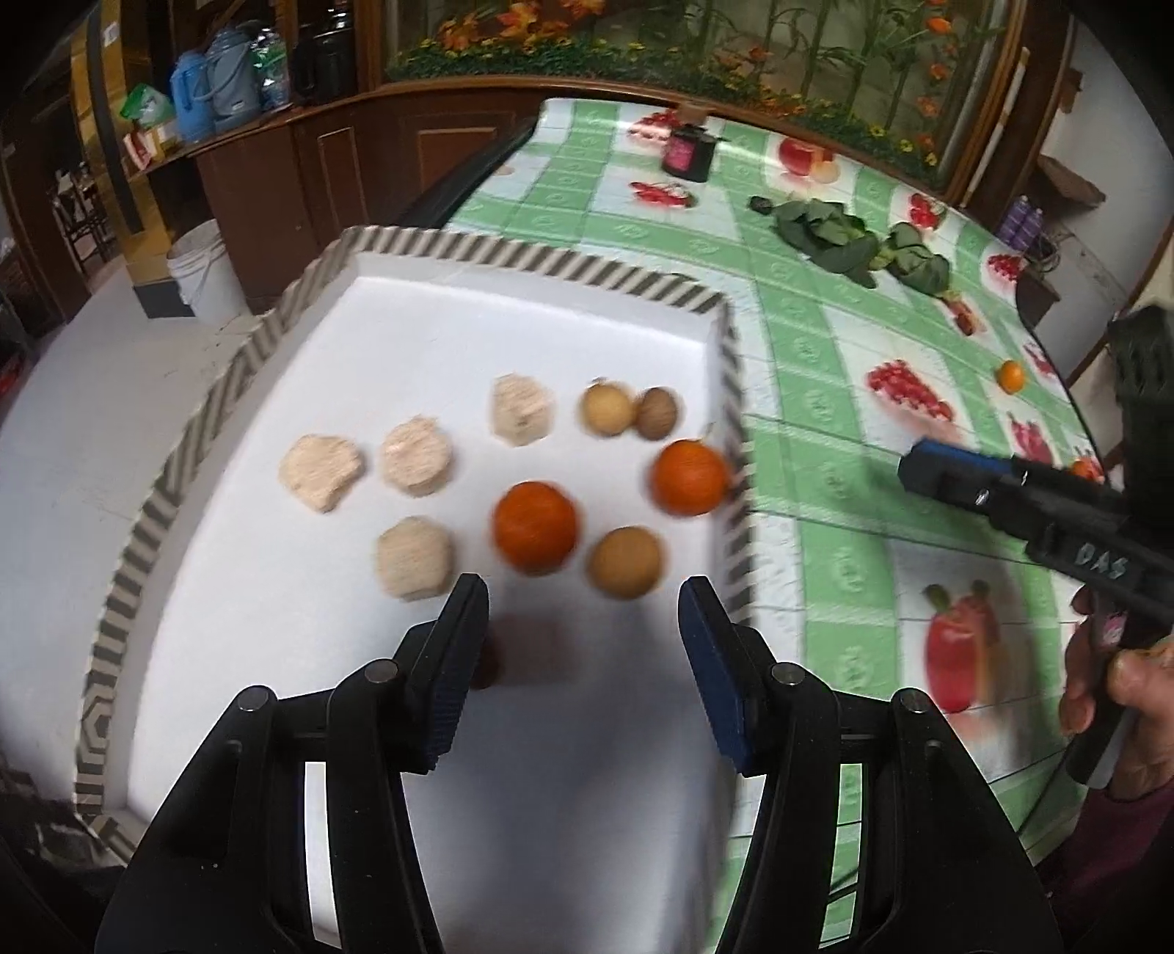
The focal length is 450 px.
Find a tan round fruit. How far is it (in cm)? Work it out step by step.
Position in the image: (626, 562)
Opposite edges: (607, 594), (648, 530)
Size in the image = sqrt((648 - 607)^2 + (594 - 530)^2) = 76 px
Physical size ≈ 2.7 cm
Depth = focal length * physical size / size in the image = 450 * 2.7 / 76 = 16.0 cm
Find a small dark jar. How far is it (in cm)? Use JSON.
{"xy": [687, 151], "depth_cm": 38.3}
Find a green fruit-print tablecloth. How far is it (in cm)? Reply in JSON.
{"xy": [830, 412], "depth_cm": 23.9}
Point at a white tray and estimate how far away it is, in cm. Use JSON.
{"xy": [723, 346], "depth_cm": 22.1}
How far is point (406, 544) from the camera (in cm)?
14.7
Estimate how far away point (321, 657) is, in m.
0.14
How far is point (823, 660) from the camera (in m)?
0.16
